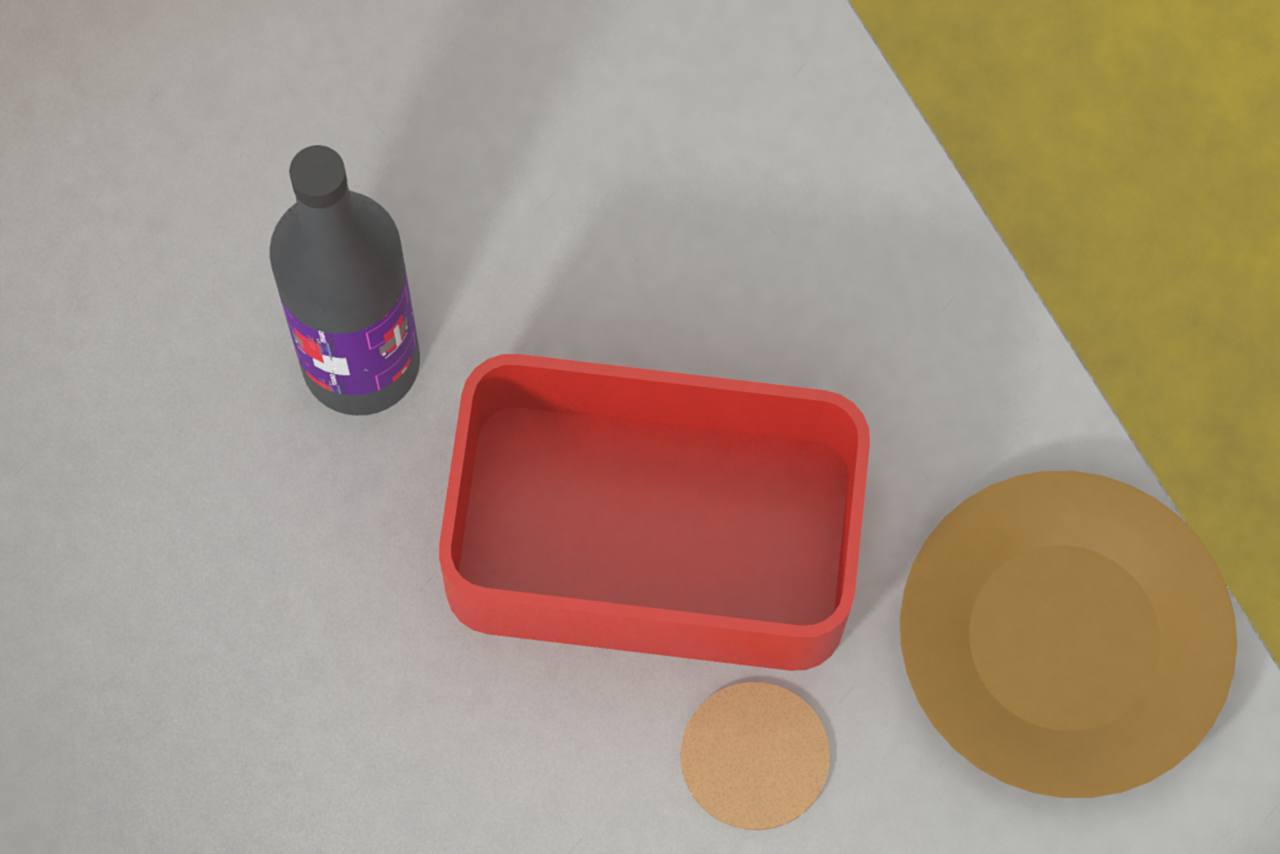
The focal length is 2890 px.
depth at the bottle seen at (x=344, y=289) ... 1.64 m.
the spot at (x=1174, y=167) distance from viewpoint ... 2.65 m.
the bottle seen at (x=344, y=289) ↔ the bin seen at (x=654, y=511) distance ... 0.28 m.
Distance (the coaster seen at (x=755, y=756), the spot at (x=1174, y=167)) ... 1.08 m.
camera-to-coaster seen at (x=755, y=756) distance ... 1.76 m.
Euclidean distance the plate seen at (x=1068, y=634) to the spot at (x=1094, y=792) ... 0.10 m.
